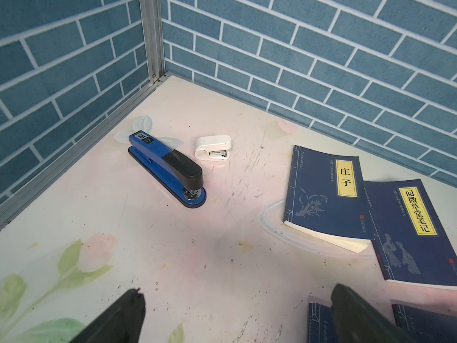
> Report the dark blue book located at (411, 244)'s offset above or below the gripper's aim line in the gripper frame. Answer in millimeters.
The up/down move of the end effector in its own frame that lines it up with the dark blue book located at (411, 244) is 160 millimeters down.
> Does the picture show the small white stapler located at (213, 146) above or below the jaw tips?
The small white stapler located at (213, 146) appears above the jaw tips in the picture.
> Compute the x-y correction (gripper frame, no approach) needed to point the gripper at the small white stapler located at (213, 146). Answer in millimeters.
Shift 42 millimeters to the left and 24 millimeters down.
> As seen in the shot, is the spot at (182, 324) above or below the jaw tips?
The spot at (182, 324) appears below the jaw tips in the shot.
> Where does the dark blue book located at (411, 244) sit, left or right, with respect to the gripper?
Right, I think.
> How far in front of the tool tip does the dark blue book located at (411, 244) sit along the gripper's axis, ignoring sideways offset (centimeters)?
The dark blue book located at (411, 244): 19 centimeters.
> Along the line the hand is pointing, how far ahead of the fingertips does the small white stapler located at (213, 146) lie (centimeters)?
27 centimeters.
